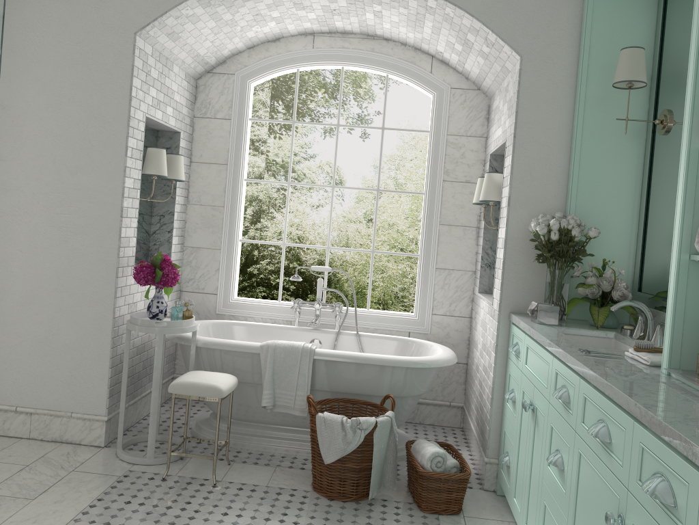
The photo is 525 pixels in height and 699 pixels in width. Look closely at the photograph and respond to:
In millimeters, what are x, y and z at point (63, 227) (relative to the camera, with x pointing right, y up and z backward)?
(-1909, 65, -4031)

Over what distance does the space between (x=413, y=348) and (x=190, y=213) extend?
7.25ft

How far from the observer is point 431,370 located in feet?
13.7

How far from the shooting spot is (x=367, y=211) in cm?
1019

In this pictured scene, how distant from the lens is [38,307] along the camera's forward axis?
4.05 meters

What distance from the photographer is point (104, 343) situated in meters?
4.02

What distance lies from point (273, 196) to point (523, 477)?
7751mm

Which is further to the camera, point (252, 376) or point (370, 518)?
point (252, 376)

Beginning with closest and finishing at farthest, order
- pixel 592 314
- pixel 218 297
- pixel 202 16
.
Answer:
1. pixel 592 314
2. pixel 202 16
3. pixel 218 297

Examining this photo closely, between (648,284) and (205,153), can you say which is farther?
(205,153)

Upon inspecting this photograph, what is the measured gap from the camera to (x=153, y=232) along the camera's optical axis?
4.94 metres

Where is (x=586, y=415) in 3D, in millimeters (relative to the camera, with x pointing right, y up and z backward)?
(889, -670, -2266)

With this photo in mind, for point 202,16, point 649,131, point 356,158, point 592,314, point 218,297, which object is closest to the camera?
point 592,314

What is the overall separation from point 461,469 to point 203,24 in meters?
3.48

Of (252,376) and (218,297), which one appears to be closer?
(252,376)

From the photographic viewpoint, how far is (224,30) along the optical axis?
15.1 ft

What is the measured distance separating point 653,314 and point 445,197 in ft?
6.68

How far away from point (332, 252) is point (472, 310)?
541 centimetres

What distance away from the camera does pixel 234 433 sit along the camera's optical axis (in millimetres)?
4257

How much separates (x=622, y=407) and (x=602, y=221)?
6.39 feet

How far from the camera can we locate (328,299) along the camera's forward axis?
10.3 meters

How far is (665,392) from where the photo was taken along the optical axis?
1.97m

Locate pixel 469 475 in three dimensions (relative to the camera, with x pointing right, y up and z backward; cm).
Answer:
(68, -135, -344)
